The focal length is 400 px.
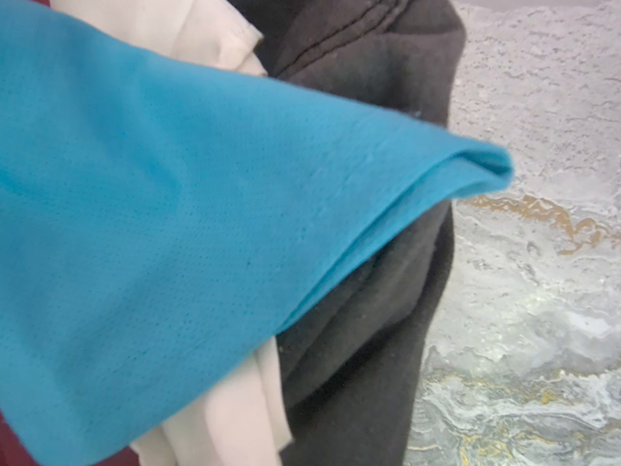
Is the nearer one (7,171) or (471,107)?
(7,171)

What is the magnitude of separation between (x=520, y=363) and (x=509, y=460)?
0.041 m

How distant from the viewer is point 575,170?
211 millimetres

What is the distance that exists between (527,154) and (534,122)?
0.59 inches

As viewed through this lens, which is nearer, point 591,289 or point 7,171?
point 7,171

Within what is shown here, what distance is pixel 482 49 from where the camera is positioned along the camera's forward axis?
22.0 centimetres

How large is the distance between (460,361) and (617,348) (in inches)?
2.61

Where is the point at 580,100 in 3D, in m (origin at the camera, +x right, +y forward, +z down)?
(0.124, 0.216, -0.057)

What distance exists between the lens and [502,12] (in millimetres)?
223

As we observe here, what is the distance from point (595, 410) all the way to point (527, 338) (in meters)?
0.039

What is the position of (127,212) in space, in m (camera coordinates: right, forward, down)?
(-0.041, 0.084, -0.004)

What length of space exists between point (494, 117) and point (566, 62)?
4.1 cm

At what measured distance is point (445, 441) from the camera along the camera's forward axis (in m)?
0.193

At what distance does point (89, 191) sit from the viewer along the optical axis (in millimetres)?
83

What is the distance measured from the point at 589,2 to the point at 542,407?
18.1cm

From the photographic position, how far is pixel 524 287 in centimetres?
20.4

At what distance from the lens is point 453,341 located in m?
0.200

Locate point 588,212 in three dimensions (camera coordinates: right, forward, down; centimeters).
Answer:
(12.5, 20.9, -0.8)

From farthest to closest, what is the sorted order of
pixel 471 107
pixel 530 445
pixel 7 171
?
pixel 471 107, pixel 530 445, pixel 7 171

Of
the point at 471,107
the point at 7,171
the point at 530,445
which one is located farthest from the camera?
the point at 471,107

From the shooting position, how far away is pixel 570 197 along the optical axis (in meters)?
0.210

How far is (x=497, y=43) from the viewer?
0.723 feet
